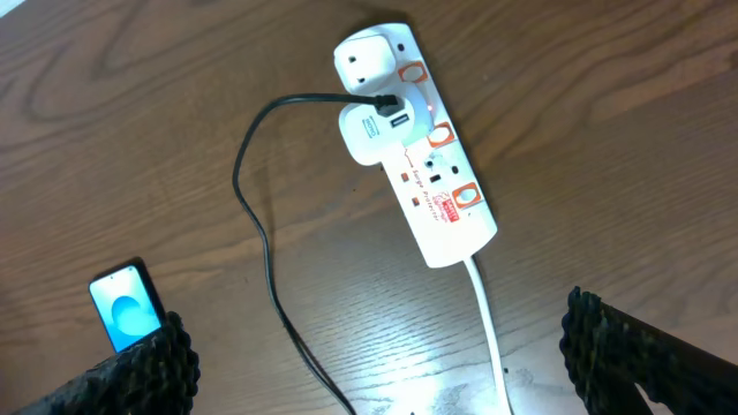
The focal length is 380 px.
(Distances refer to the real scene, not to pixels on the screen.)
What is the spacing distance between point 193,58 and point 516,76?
0.305m

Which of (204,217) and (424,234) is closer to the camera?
(424,234)

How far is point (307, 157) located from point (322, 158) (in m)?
0.015

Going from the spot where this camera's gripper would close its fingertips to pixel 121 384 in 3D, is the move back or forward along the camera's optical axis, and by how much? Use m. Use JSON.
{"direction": "back", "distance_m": 0.024}

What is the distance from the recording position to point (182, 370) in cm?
9.3

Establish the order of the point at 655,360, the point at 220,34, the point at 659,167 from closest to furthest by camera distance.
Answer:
the point at 655,360, the point at 659,167, the point at 220,34

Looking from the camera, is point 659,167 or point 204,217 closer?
point 659,167

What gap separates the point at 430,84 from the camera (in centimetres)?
30.6

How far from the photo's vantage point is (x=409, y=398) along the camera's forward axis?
35.8 cm

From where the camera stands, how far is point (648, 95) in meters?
0.293

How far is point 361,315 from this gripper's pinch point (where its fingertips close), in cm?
27.4

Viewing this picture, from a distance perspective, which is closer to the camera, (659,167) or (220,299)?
(659,167)

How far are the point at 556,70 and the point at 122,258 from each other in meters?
0.470

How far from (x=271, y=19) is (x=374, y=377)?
1.169 ft

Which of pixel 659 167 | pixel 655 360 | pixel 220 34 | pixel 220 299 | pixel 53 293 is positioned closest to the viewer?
pixel 655 360

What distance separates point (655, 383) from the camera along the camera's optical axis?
64 millimetres

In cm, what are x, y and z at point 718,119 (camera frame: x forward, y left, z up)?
(28.5, -27.2, 6.7)

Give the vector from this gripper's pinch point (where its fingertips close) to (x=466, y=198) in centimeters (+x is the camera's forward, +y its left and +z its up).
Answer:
(21.1, -8.3, 4.1)

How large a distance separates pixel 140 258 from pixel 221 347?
0.132 meters

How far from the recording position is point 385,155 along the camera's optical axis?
0.286 metres

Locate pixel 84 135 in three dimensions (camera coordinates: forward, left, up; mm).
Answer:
(405, 307, 77)

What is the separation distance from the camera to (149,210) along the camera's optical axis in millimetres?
397

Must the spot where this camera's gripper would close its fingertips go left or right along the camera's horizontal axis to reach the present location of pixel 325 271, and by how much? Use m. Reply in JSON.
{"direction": "left", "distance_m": 0.038}

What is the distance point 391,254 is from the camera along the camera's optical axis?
348 mm

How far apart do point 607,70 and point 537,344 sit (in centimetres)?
23.7

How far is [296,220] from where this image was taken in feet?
1.194

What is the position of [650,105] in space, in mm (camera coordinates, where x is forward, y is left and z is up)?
(294, -226, 80)
